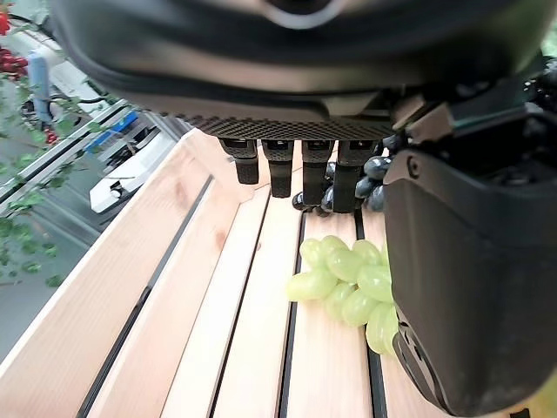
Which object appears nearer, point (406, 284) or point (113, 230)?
point (406, 284)

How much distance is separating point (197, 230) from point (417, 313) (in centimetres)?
31.0

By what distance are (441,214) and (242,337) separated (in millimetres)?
229

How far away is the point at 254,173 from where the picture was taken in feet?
0.53

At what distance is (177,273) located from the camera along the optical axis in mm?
302

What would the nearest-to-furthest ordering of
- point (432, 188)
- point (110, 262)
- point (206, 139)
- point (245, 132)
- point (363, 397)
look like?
point (432, 188), point (245, 132), point (363, 397), point (110, 262), point (206, 139)

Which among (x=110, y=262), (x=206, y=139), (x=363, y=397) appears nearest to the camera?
(x=363, y=397)

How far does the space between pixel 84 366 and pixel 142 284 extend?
8.0 cm

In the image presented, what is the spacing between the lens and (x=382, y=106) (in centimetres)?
6.1

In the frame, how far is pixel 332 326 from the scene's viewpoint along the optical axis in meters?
0.21

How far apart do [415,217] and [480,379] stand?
0.142ft

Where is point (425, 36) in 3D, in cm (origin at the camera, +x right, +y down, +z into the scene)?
(2.2, -2.9, 4.3)

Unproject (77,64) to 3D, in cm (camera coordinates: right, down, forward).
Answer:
(-4.0, -2.9, 5.0)

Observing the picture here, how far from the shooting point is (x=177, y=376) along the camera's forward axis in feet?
0.83

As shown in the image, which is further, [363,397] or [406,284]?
[363,397]

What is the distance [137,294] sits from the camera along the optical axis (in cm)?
26.0

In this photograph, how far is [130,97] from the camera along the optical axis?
57mm

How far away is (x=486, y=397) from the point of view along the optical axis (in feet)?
0.23

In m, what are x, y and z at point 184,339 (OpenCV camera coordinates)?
(-0.112, 0.127, 0.277)

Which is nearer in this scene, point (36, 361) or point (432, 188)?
point (432, 188)

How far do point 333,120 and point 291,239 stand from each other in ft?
0.79

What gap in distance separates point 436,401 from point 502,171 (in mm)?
78

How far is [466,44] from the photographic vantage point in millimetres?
44
